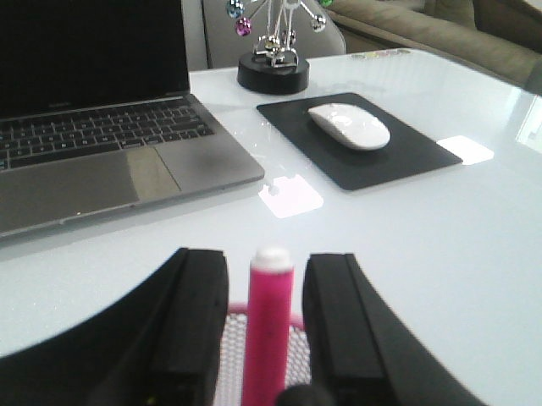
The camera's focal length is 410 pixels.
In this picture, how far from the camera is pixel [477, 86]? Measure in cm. 68 cm.
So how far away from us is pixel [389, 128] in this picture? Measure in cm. 52 cm.
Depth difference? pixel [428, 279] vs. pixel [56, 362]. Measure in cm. 25 cm.
